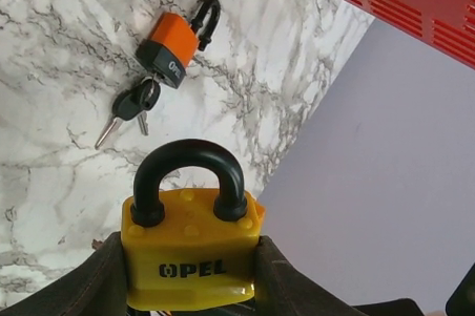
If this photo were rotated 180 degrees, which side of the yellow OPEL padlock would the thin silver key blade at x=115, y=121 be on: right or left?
Right.
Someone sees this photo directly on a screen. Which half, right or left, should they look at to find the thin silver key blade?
Left.
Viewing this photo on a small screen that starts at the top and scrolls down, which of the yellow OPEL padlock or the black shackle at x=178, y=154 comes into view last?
The yellow OPEL padlock.
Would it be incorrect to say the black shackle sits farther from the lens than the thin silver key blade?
Yes.
